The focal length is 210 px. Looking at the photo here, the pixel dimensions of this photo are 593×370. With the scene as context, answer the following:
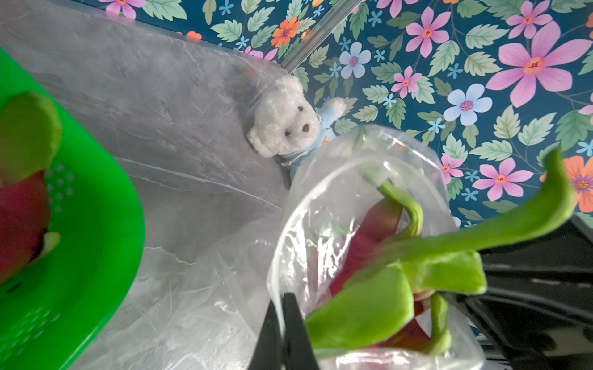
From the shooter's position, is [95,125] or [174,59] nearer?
[95,125]

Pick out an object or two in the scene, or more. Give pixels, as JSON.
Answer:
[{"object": "clear bag", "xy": [308, 205]}]

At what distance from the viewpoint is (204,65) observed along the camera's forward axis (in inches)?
15.16

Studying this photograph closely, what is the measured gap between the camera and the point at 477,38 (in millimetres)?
466

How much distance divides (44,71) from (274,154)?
304 millimetres

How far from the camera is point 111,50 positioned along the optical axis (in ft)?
0.873

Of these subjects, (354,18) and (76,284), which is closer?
(76,284)

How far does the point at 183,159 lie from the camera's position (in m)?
0.282

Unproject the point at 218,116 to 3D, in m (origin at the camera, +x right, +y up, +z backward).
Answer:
(-0.119, 0.114, -0.361)

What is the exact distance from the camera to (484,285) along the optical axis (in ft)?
0.289

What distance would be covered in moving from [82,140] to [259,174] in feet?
0.866

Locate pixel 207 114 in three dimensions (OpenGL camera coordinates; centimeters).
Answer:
(-13.1, 11.1, -34.4)

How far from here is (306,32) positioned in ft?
1.981

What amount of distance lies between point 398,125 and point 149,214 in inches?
24.82

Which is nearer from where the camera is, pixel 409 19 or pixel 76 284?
pixel 76 284

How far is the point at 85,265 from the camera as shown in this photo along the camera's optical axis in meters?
0.121

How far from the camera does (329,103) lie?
1.478 ft

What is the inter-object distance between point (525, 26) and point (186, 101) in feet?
2.236
